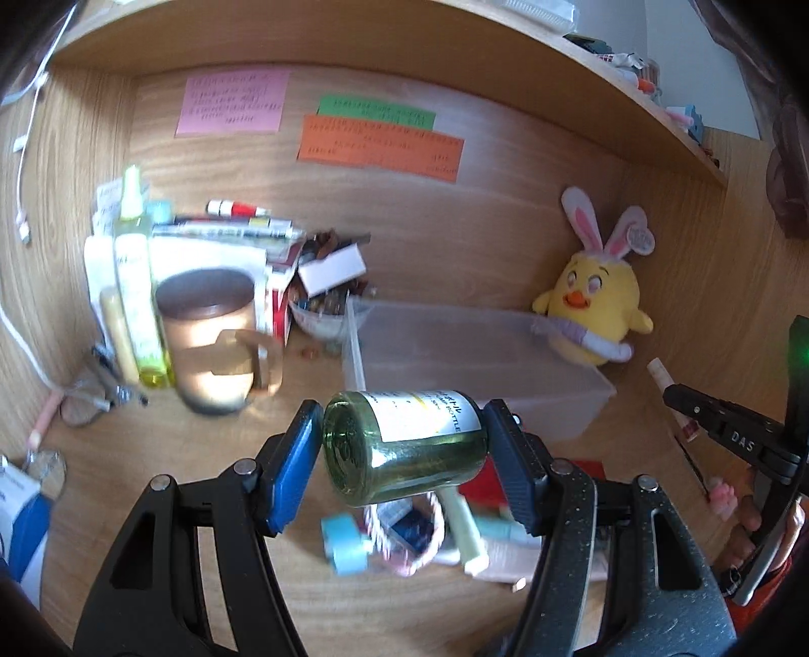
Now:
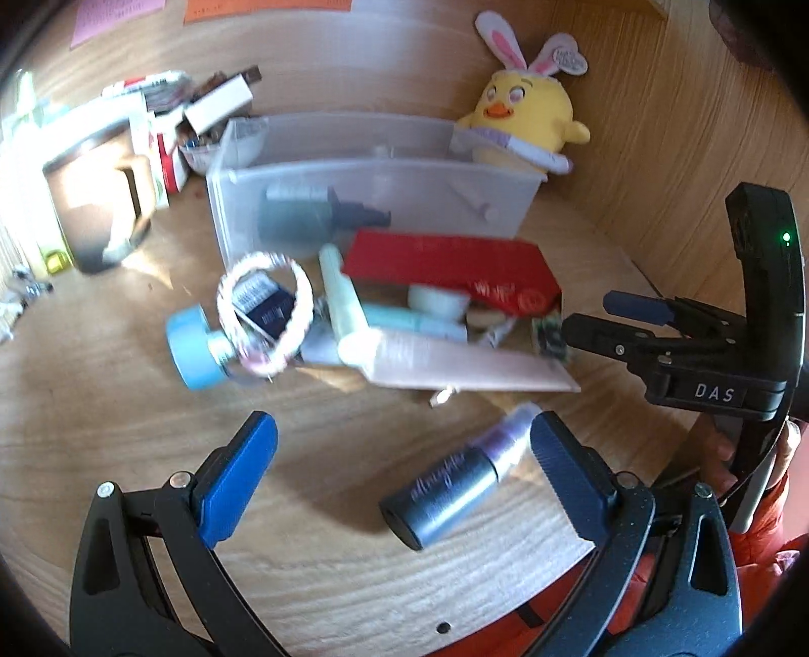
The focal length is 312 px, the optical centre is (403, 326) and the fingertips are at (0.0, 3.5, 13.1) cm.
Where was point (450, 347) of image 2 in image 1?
[529, 552]
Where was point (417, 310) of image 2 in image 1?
[508, 520]
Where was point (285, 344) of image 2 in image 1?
[425, 556]
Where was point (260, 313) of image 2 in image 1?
[403, 528]
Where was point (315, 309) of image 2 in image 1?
[444, 528]
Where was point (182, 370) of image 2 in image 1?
[338, 563]
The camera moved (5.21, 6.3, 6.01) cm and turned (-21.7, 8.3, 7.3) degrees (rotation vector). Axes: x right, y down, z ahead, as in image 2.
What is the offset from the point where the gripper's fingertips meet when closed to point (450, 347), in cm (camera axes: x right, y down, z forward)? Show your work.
Match in image 1: (529, 552)
Lens distortion: too large to triangulate
Estimated depth ≈ 15.6 cm
Right of the camera = (x - centre x) × depth / focal length = (450 - 403) × 15.6 / 312 = 2.3 cm
Down from the camera = (y - centre y) × depth / focal length = (347 - 326) × 15.6 / 312 = 1.0 cm
From the fingertips = (right, down, depth) - fingertips = (2.3, 1.0, 15.6) - (0.0, 3.5, 13.1) = (2.3, -2.5, 2.5) cm
Is that point where the fingertips would close? no
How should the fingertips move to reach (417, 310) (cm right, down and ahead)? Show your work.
Match in image 1: (508, 520)
Lens distortion: too large to triangulate
Estimated depth ≈ 18.2 cm
Right of the camera = (x - centre x) × depth / focal length = (417 - 403) × 18.2 / 312 = 0.8 cm
Down from the camera = (y - centre y) × depth / focal length = (310 - 326) × 18.2 / 312 = -0.9 cm
From the fingertips = (right, down, depth) - fingertips = (0.8, -0.9, 18.2) - (0.0, 3.5, 13.1) = (0.8, -4.4, 5.1) cm
Is that point where the fingertips would close? no
